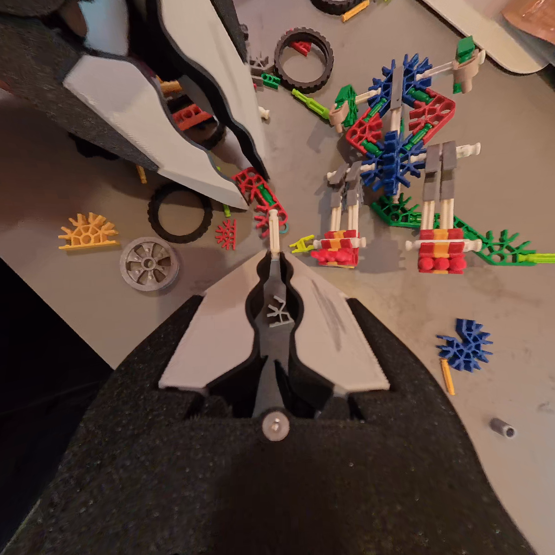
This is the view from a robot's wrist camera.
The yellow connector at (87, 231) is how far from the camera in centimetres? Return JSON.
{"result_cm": 16.5}
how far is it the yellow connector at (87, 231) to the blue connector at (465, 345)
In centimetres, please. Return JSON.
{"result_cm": 28.5}
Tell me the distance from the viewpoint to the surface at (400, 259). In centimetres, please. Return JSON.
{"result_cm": 17.7}
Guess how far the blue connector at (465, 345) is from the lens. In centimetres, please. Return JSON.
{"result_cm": 17.0}
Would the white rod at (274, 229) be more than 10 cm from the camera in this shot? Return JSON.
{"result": true}
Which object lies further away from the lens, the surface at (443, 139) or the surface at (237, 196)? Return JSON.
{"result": "surface at (443, 139)"}
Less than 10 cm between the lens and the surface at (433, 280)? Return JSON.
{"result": false}
